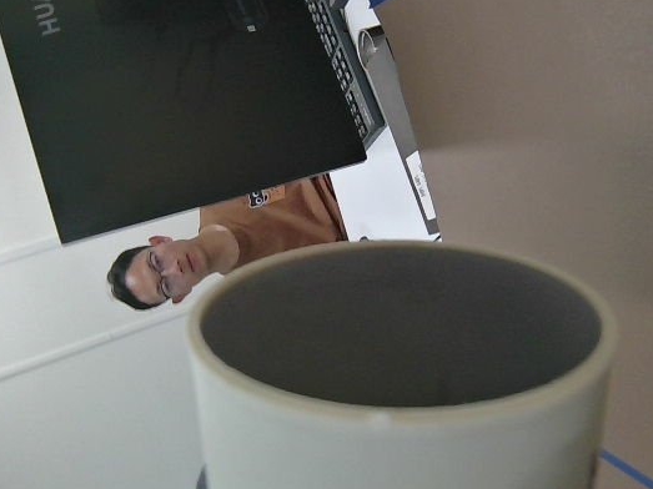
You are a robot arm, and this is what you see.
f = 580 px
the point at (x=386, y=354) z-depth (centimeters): 15.5
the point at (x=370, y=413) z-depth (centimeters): 8.8
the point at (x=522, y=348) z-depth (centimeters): 14.6
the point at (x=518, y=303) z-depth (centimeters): 14.6
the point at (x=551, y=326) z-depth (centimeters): 14.1
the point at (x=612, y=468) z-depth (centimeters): 44.9
